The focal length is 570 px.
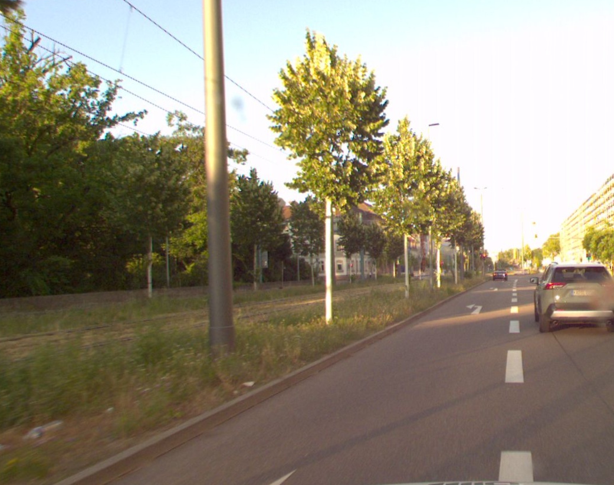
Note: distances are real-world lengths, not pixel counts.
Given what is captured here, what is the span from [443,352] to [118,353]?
5.07m

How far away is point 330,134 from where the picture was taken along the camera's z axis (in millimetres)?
13353

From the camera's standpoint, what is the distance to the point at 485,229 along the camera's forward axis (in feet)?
199

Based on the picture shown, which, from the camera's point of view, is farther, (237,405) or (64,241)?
(64,241)

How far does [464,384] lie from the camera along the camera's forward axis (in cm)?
714

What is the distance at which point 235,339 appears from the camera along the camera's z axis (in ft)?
29.9

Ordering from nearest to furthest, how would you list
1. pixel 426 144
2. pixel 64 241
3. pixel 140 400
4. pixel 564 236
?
pixel 140 400
pixel 426 144
pixel 64 241
pixel 564 236

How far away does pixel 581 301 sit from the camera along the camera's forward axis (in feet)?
35.9

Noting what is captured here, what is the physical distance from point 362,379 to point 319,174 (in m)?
6.81

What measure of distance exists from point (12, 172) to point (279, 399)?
3005cm

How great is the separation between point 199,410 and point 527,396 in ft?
11.7

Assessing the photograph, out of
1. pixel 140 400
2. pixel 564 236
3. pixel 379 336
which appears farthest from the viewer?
pixel 564 236

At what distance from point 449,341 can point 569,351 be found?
268 cm

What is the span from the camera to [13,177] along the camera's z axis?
3343 cm

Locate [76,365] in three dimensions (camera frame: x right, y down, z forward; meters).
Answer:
(-2.41, 1.36, 7.24)

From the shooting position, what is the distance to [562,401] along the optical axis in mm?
5827

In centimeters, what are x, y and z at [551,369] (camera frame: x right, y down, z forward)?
(357, 185, 777)

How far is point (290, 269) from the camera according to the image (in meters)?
73.6

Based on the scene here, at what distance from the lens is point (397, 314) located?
15.9 meters

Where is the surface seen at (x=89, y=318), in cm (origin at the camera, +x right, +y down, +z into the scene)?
(-666, 248, 2121)

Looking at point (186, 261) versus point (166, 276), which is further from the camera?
point (186, 261)

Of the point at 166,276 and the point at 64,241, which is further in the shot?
the point at 166,276

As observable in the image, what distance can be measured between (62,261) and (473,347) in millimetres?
33445
